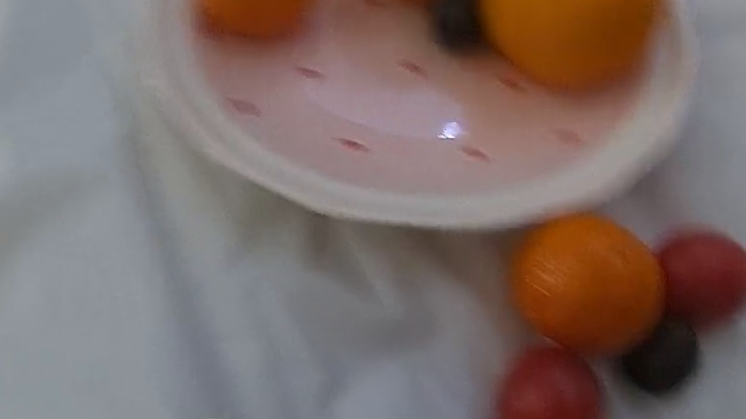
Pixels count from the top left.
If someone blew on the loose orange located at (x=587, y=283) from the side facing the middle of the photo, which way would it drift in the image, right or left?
right
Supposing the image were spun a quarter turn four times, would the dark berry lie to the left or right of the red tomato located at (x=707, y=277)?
left
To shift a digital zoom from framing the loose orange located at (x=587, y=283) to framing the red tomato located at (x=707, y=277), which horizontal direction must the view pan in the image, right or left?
right
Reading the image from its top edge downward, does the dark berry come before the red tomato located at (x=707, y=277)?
yes
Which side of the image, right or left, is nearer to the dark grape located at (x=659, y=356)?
right
